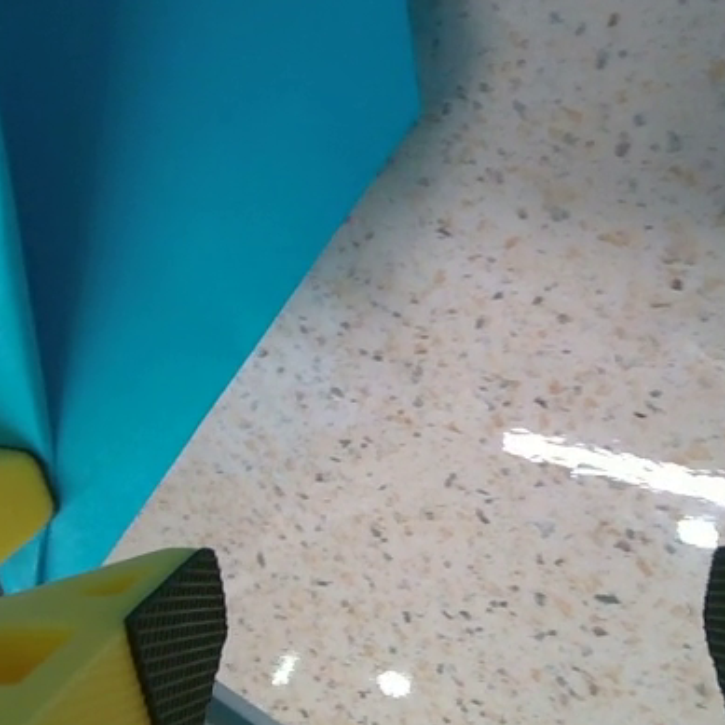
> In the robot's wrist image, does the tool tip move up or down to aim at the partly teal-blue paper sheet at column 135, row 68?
up
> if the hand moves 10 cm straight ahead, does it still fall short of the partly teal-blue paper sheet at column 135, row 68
no
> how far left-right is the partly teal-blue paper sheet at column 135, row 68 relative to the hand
5.2 cm to the left
